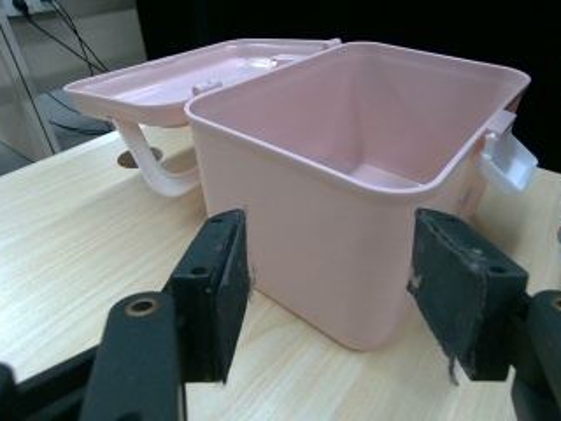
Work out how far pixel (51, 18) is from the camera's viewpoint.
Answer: 1.345 m
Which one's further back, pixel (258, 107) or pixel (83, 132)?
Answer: Pixel (83, 132)
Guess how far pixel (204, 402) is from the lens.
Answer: 0.214 m
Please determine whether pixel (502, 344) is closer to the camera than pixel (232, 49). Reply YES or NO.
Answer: YES
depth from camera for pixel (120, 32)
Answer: 1.506 m
